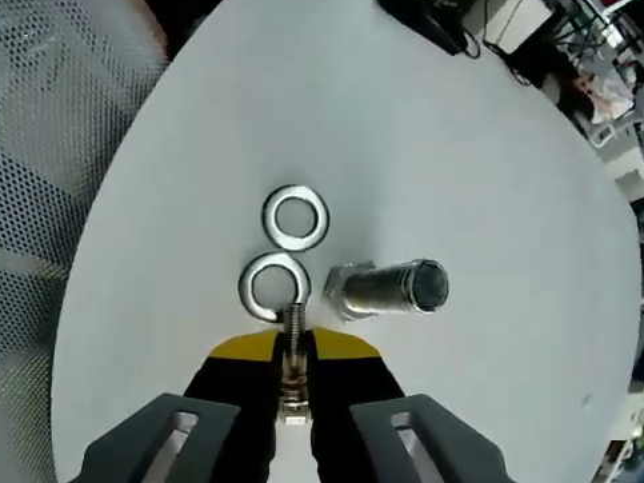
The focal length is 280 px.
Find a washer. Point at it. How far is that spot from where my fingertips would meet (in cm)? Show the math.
Where the fingertips would meet: at (306, 319), depth ≈ 12.8 cm
Washer: at (303, 192), depth ≈ 15.6 cm
Forward = object depth − fingertip depth = 15.6 − 12.8 = 2.8 cm
Right of the fingertips ≈ 0.0 cm
Down from the fingertips ≈ -6.2 cm
Distance = √(forward² + right² + down²) = √(2.8² + 0.0² + (-6.2)²) = 6.8 cm
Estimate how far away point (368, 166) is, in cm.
17.0
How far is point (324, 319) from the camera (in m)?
0.138
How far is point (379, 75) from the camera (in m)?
0.198
